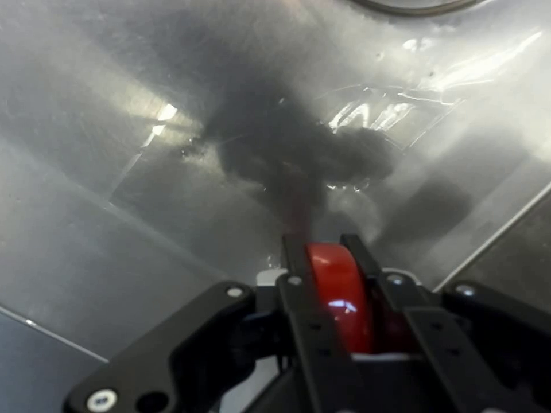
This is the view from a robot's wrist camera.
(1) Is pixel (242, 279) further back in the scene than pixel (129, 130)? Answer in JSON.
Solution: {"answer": true}
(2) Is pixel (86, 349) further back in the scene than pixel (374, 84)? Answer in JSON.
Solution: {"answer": true}
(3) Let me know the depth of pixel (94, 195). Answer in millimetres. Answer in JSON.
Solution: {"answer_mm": 201}
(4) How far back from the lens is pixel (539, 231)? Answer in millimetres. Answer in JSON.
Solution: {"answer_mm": 218}
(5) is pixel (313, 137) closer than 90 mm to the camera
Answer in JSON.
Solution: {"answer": false}
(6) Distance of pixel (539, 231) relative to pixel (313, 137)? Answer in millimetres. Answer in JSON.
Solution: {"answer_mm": 123}
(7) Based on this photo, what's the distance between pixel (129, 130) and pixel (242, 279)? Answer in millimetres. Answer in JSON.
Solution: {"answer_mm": 97}
